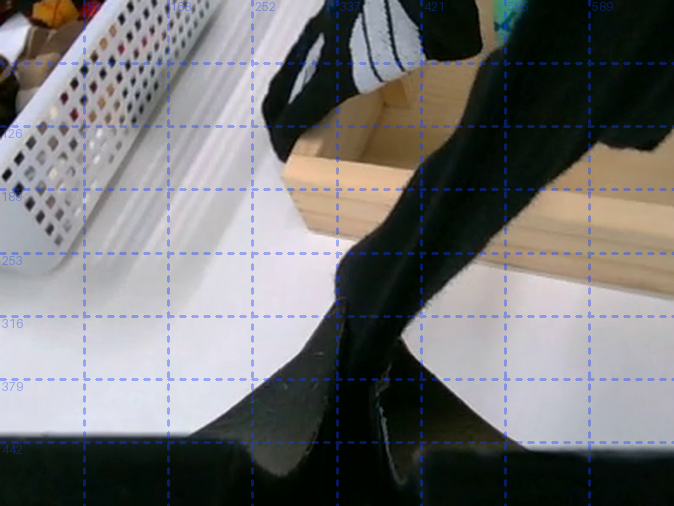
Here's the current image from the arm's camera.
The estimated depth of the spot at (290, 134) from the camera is 35.6 centimetres.
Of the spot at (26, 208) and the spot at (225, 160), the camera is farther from the spot at (225, 160).
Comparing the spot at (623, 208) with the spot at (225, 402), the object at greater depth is the spot at (225, 402).
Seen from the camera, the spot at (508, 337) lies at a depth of 31.7 centimetres.
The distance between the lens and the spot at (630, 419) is 28.3 centimetres.
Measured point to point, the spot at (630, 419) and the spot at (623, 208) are 9.0 centimetres apart.
